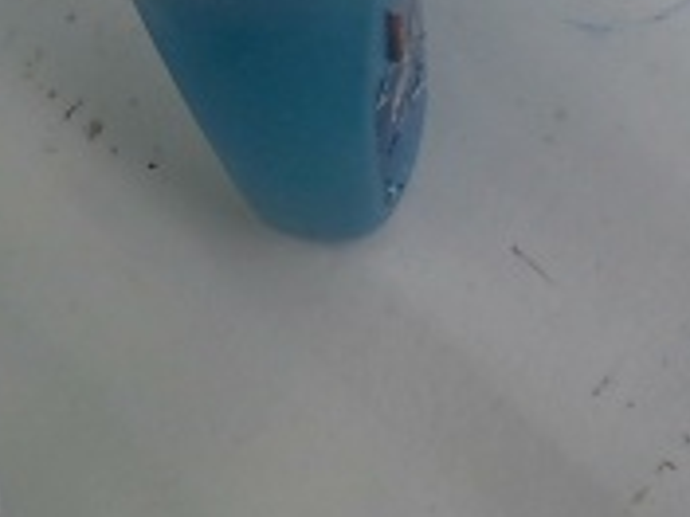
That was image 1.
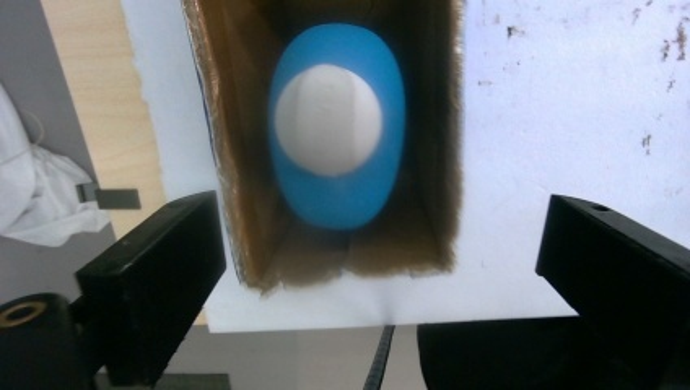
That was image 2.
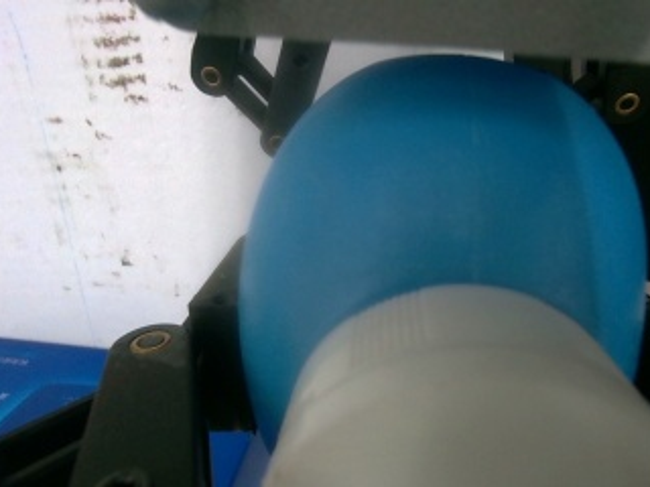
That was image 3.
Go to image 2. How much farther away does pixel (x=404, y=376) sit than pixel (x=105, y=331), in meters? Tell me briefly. Approximately 1.070 m.
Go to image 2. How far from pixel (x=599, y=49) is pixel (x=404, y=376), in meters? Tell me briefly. About 1.111 m apart.
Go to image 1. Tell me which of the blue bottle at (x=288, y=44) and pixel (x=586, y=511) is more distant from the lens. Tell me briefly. Pixel (x=586, y=511) is further away.
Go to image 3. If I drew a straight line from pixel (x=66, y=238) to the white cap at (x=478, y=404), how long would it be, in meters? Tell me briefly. That's roughly 0.348 m.
